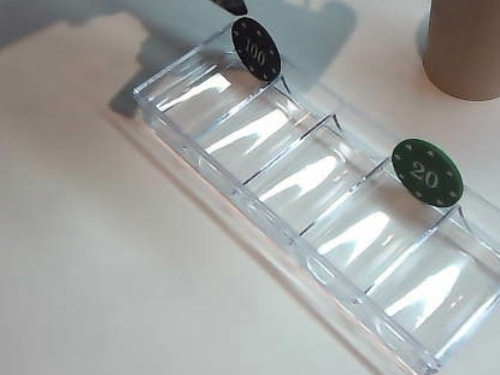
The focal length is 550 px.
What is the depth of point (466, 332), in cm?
24.0
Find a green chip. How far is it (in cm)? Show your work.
Pixel: (425, 169)
Endpoints: (398, 143), (456, 201)
Apparent size = sqrt((456 - 398)^2 + (201 - 143)^2) = 82 px
Real size ≈ 3.8 cm
Distance from the camera = focal length * real size / apparent size = 550 * 3.8 / 82 = 25.5 cm
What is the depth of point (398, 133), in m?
0.301
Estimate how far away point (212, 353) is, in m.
0.247
